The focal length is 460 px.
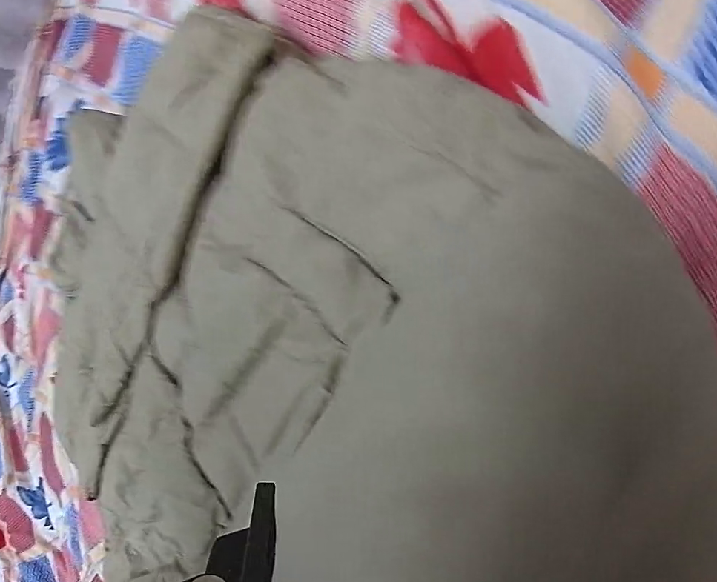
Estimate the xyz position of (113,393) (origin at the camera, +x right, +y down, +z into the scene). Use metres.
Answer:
(-0.226, 0.089, 0.371)

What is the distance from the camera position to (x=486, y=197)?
0.493ft

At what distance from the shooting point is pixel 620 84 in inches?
5.19

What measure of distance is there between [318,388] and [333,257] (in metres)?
0.059

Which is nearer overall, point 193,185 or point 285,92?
point 285,92

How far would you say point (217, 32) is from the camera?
10.75 inches

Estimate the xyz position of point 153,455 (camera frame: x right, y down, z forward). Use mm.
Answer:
(-161, 127, 319)

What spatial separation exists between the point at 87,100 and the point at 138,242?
36.0 cm

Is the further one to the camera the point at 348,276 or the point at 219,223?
the point at 219,223

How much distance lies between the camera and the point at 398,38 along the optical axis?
200mm

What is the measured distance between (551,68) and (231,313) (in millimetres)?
206

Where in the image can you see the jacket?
(449, 360)

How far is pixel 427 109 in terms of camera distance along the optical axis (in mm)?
166

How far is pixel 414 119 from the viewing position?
172 millimetres

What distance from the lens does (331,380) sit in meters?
0.194

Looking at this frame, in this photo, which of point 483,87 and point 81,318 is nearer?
point 483,87

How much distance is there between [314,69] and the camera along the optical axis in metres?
0.216

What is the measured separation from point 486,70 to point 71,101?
0.666m
